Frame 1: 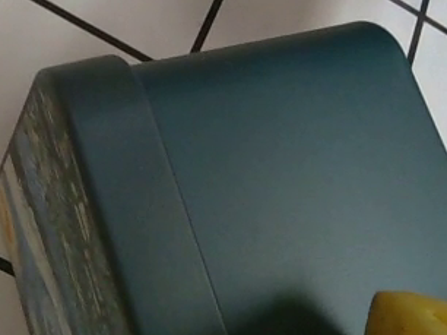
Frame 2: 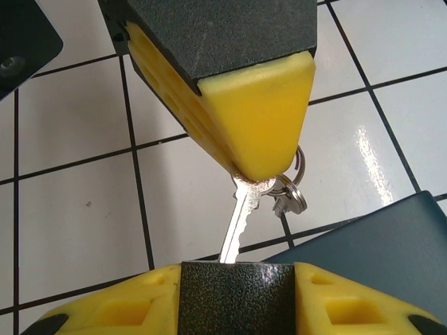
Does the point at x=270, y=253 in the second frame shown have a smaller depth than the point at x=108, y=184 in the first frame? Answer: nope
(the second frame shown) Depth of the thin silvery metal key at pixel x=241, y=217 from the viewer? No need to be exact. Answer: 99 mm
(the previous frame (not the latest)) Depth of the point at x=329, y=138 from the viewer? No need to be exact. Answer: 113 mm
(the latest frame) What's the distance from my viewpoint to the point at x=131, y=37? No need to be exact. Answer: 101 mm
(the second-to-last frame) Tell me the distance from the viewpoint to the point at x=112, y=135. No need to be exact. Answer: 93 mm
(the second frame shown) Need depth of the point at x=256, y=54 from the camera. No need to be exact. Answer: 83 mm
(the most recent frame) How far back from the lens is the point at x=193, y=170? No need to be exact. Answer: 247 mm
